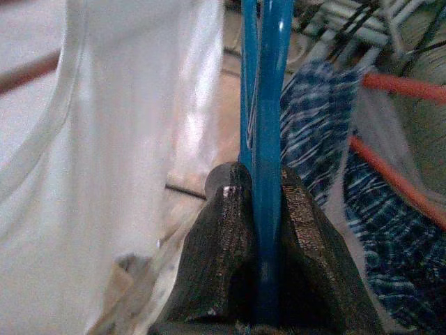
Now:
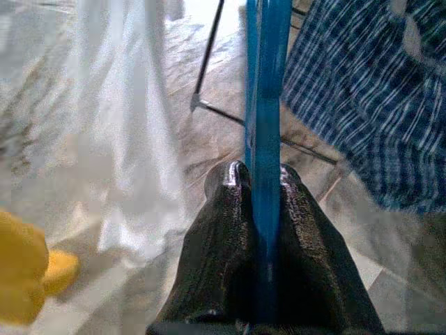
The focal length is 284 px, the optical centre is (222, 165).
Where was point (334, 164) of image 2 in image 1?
hidden
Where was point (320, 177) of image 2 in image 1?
hidden
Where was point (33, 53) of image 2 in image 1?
out of view
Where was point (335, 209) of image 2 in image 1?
hidden
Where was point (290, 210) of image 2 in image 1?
on the gripper
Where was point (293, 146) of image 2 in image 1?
hidden
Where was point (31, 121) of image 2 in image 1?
out of view
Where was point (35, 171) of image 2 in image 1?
out of view
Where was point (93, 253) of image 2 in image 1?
out of view
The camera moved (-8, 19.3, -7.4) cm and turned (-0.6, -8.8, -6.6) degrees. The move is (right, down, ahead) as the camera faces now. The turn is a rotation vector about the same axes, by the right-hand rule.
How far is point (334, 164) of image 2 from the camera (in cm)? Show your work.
In image 1: hidden, so can't triangulate
Depth ~ 97.4 cm
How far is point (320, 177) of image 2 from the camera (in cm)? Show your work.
In image 1: hidden, so can't triangulate
Depth ~ 94.4 cm
